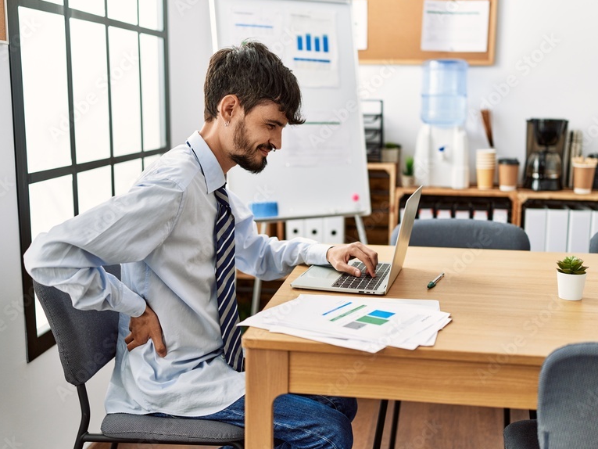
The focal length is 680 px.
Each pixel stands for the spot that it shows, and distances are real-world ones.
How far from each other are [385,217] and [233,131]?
2.09m

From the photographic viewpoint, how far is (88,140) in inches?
95.1

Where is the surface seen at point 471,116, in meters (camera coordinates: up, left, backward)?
(0.55, -0.89, -3.52)

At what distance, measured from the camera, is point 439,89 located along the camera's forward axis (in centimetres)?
344

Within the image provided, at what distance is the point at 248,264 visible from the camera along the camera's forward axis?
193cm

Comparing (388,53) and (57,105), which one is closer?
(57,105)

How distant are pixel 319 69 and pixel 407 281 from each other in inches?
56.4

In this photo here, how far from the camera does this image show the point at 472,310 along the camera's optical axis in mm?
1520

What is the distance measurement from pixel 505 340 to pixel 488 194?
2.08 metres

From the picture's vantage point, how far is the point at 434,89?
3444 millimetres

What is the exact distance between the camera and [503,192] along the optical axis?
330 cm

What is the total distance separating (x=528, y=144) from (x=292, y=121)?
2.03 metres

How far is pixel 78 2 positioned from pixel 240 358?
141 cm

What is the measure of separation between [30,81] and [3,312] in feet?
2.25

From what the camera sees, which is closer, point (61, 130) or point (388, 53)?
point (61, 130)

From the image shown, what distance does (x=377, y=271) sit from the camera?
1813 mm

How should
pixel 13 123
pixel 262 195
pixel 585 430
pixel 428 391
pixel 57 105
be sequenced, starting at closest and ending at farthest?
1. pixel 585 430
2. pixel 428 391
3. pixel 13 123
4. pixel 57 105
5. pixel 262 195

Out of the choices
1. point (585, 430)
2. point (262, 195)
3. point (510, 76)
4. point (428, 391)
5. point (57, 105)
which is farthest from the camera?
point (510, 76)

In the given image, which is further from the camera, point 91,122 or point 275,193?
point 275,193

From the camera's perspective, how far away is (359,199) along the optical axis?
3037mm

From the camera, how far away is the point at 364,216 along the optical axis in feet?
11.7

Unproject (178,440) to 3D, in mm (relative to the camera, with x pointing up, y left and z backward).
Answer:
(-470, 263, -1492)

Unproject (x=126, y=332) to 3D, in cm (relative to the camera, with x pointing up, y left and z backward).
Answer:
(-26, 41, -163)
